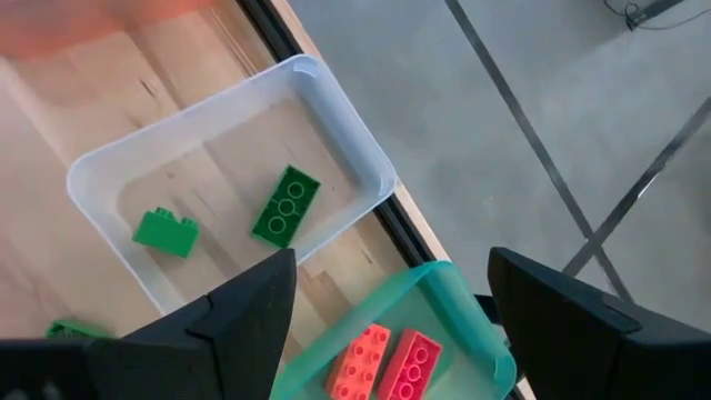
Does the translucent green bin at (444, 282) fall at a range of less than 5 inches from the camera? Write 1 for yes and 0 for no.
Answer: 0
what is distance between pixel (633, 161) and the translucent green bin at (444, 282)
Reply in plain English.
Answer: About 90.3 inches, straight-line.
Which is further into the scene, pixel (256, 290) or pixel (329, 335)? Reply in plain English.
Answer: Pixel (329, 335), by depth.
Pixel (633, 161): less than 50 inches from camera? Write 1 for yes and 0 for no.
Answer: 0
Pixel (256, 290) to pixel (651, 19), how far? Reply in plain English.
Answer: Straight line: 127.7 inches.
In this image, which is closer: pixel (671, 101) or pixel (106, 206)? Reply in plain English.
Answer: Pixel (106, 206) is the nearer one.
